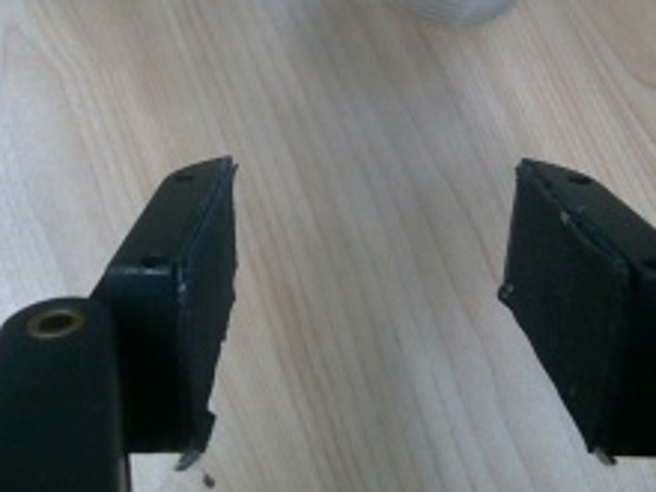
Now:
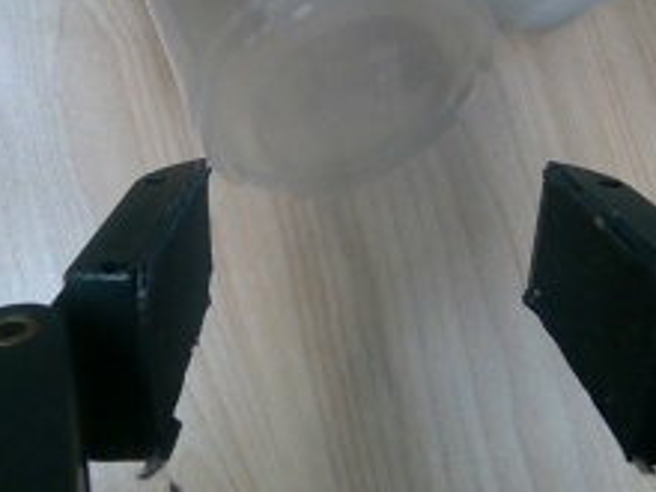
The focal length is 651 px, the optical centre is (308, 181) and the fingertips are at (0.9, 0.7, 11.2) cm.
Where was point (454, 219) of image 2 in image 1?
[415, 211]
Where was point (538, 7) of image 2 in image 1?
out of view
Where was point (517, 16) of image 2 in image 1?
[455, 9]
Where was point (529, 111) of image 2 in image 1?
[476, 100]
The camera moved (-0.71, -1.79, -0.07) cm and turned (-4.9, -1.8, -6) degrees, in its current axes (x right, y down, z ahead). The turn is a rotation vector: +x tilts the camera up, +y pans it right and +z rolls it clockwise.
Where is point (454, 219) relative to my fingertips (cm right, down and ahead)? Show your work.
In image 1: (415, 211)
Lens distortion: small
With the camera's turn undone = (415, 211) rotated by (4.9, 1.8, 6) degrees = (435, 168)
Shift in y = 168 - 219 = -51 px
Pixels from centre = 168 - 181 = -13 px
Depth = (focal length * move down - pixels from centre * move ahead) / shift = (651 * (-1.79) - (-13) * (-0.07)) / (-51) = (-1165.29 - 0.91) / (-51) = -1166.2 / (-51) = 22.9 cm
Right of the camera = (x - centre x) * depth / focal length = (454 - 308) * 22.9 / 651 = 5.1 cm
Down from the camera = (y - centre y) * depth / focal length = (219 - 181) * 22.9 / 651 = 1.3 cm
From the fingertips = (right, down, depth) - fingertips = (5.1, 1.3, 22.9) - (0.9, 0.7, 11.2) = (4.2, 0.6, 11.7) cm
Between the fingers? no
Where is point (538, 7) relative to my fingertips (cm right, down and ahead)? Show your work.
In image 1: out of view, so can't triangulate
Depth by eye ≈ 21.5 cm
Right of the camera = (x - centre x) * depth / focal length = (538 - 308) * 21.5 / 651 = 7.6 cm
Down from the camera = (y - centre y) * depth / focal length = (7 - 181) * 21.5 / 651 = -5.7 cm
From the fingertips = (right, down, depth) - fingertips = (7.6, -5.7, 21.5) - (0.9, 0.7, 11.2) = (6.7, -6.4, 10.3) cm
Between the fingers? no
